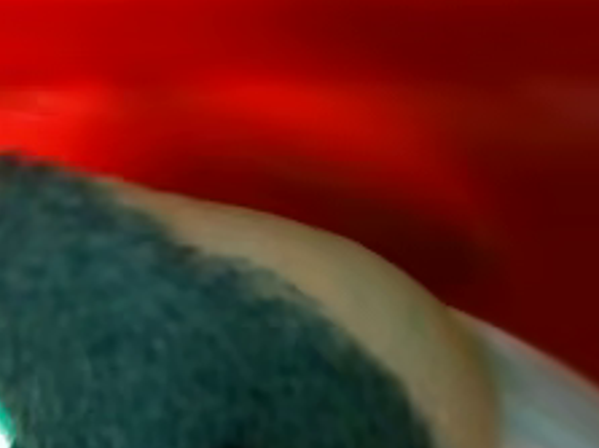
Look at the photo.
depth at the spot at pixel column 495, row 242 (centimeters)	11.1
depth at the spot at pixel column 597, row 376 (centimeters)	12.0
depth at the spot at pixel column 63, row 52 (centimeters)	9.1
